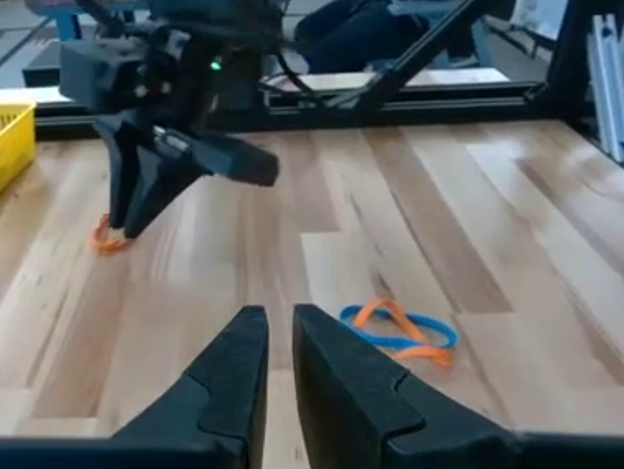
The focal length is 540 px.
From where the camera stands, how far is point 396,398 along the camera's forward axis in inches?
2.71

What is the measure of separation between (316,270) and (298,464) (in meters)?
0.160

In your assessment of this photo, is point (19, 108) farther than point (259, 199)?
Yes

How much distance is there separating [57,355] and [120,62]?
18.4 centimetres

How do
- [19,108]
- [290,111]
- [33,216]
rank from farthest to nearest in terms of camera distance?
[290,111] > [19,108] > [33,216]

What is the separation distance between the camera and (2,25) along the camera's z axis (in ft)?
14.149

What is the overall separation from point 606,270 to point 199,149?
0.304 meters

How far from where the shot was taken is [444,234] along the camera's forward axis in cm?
44.8

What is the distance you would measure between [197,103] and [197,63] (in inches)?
0.98

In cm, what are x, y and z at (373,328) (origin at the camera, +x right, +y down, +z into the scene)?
(3.8, 6.1, 35.5)

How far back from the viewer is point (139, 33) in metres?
0.331

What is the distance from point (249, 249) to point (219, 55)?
5.94 inches

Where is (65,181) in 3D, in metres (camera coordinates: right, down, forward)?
(-0.243, -0.053, 0.503)

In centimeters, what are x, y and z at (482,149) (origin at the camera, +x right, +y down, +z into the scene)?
(17.1, -8.6, 57.5)

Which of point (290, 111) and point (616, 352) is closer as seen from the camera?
point (616, 352)

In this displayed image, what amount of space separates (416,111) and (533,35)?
304.9cm

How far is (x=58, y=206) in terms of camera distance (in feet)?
1.524

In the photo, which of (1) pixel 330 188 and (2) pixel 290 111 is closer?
(1) pixel 330 188

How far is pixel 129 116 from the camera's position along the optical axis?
0.333m

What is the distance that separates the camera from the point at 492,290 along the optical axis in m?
0.393

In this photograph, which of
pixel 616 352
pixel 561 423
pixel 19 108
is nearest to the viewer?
pixel 561 423

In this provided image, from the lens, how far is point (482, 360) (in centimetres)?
33.9

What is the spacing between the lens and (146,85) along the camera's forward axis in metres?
0.309
